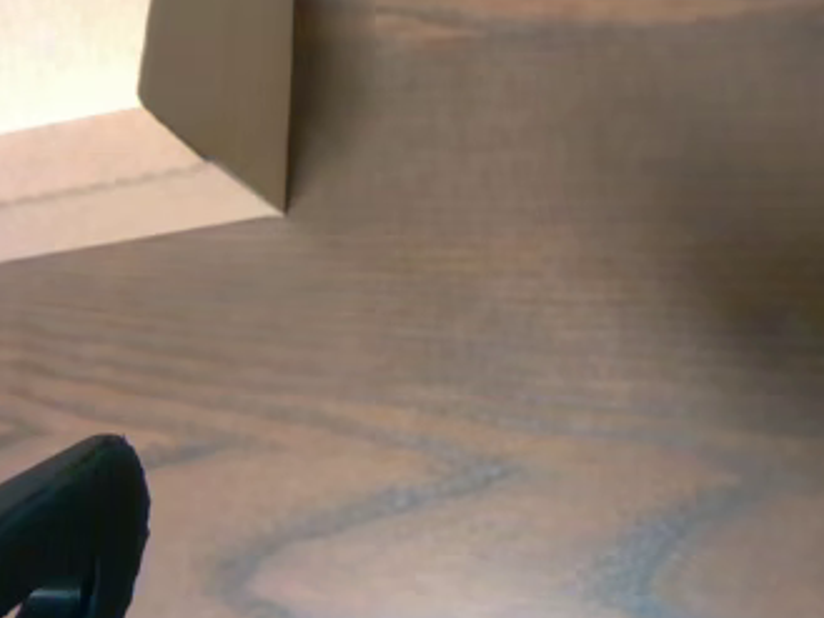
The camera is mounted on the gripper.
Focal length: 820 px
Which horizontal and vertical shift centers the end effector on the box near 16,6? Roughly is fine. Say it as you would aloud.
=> left: seven inches, then up: one inch
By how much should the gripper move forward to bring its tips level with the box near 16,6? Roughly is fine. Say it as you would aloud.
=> eight inches
